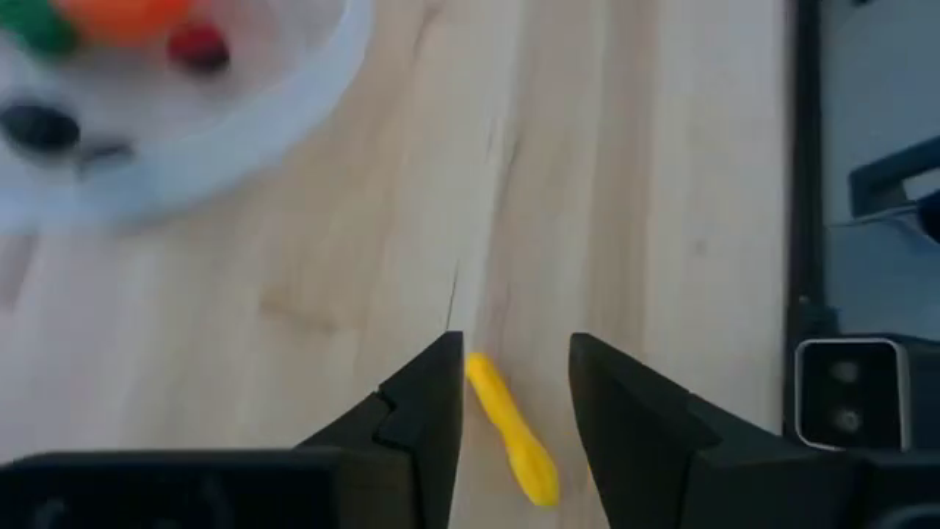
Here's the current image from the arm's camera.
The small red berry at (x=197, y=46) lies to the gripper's left.
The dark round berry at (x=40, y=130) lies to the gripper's left.
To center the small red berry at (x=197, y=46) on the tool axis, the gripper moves 13.4 centimeters left and 7.7 centimeters up.
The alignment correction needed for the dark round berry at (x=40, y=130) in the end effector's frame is 18.7 centimeters left and 4.3 centimeters up.
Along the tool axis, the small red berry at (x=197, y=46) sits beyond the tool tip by 13.3 centimeters.
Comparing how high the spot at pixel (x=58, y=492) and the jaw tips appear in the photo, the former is lower.
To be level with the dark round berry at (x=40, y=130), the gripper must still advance 10.2 centimeters.
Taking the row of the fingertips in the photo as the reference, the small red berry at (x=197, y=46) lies above it.
